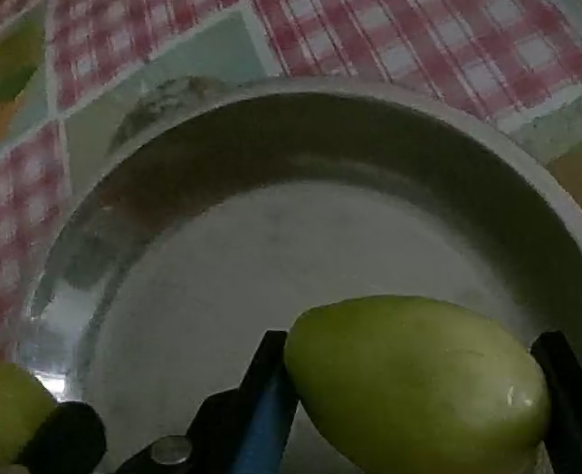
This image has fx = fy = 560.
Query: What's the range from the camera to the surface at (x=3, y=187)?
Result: approx. 291 mm
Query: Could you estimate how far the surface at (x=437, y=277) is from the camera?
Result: approx. 190 mm
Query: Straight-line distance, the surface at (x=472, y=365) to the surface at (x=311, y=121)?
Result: approx. 130 mm
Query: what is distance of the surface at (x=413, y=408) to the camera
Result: approx. 95 mm
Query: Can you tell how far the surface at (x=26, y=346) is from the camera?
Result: approx. 213 mm
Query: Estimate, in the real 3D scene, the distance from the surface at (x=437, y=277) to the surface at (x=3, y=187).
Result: approx. 245 mm
